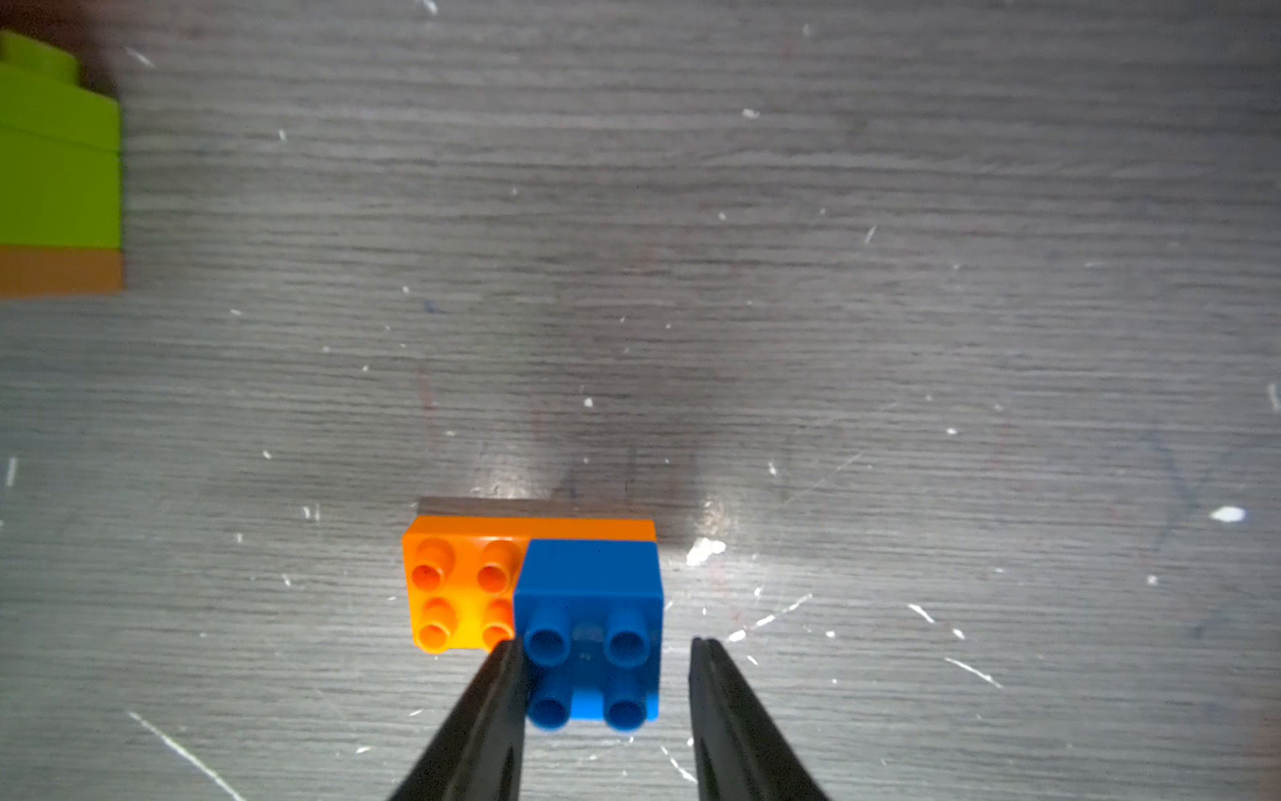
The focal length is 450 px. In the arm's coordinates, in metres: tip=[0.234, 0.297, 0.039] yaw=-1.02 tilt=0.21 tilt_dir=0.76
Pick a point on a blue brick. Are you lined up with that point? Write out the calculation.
Blue brick: at (590, 575)
Going straight down, the gripper lands at: (626, 658)
Gap right in the picture: about -0.007 m
Gap up in the picture: about 0.017 m
Picture right, in the arm's axes = (cos(yaw), sin(yaw)) = (cos(-1.02), sin(-1.02)) = (0.523, -0.852)
Picture up, in the arm's axes = (-sin(yaw), cos(yaw)) = (0.852, 0.523)
Move = gap right * picture right + gap up * picture up = -0.007 * (0.523, -0.852) + 0.017 * (0.852, 0.523) = (0.011, 0.015) m
Target = tip + move = (0.234, 0.297) + (0.011, 0.015) = (0.245, 0.312) m
Distance to move = sqrt(0.011^2 + 0.015^2) = 0.019 m
Lined up (within 0.02 m)? 0.019 < 0.02, so yes
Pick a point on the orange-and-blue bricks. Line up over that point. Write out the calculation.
Orange-and-blue bricks: at (534, 595)
Going straight down, the gripper lands at: (626, 658)
Gap right in the picture: about -0.018 m
Gap up in the picture: about 0.017 m
Picture right, in the arm's axes = (cos(yaw), sin(yaw)) = (cos(-1.02), sin(-1.02)) = (0.523, -0.852)
Picture up, in the arm's axes = (-sin(yaw), cos(yaw)) = (0.852, 0.523)
Move = gap right * picture right + gap up * picture up = -0.018 * (0.523, -0.852) + 0.017 * (0.852, 0.523) = (0.005, 0.024) m
Target = tip + move = (0.234, 0.297) + (0.005, 0.024) = (0.239, 0.321) m
Distance to move = sqrt(0.005^2 + 0.024^2) = 0.025 m
Lined up before moving (within 0.02 m)? 0.025 >= 0.02, so no
